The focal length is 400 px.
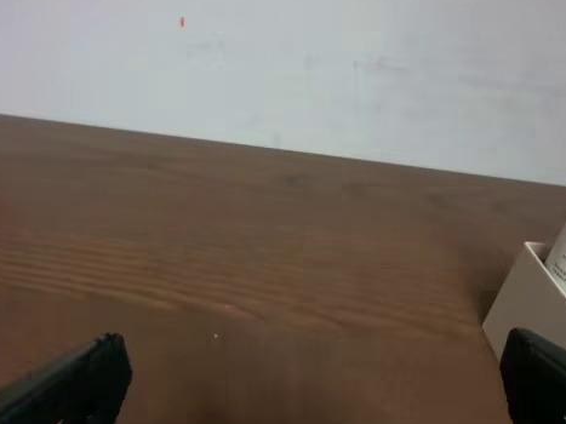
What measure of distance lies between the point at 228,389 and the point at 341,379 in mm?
79

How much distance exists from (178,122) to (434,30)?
389mm

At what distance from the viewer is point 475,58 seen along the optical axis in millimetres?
517

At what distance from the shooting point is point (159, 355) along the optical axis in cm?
28.5

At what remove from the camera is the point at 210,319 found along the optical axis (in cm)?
31.6

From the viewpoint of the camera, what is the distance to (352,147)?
23.72 inches

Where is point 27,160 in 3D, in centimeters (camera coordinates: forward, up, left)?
(51.6, 6.6, 32.4)

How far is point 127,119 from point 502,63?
21.68 inches

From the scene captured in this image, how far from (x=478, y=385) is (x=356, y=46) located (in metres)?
0.432

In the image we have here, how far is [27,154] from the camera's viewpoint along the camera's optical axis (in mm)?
529

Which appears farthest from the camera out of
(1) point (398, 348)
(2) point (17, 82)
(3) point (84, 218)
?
(2) point (17, 82)

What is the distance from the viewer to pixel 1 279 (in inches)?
13.23

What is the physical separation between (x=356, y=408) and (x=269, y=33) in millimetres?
467

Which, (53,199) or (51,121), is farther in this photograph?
(51,121)

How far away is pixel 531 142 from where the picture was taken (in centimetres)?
56.7

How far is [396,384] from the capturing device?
27.7 cm

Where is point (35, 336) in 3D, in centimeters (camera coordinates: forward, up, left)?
(29.1, -8.9, 17.7)

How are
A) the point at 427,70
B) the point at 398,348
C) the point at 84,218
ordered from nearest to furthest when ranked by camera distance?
the point at 398,348, the point at 84,218, the point at 427,70

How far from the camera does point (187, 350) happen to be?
0.289 meters

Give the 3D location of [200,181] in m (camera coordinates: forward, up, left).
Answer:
(0.507, 0.039, 0.104)

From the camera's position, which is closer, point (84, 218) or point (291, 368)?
point (291, 368)

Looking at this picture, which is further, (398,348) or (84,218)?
(84,218)

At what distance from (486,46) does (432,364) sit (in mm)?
430
